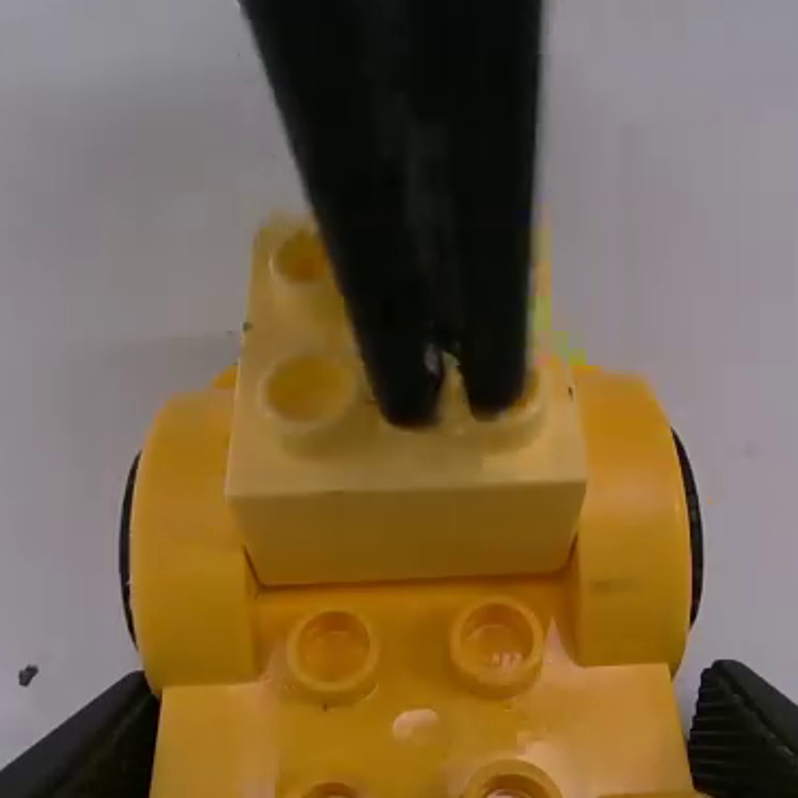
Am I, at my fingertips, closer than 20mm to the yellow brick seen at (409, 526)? no
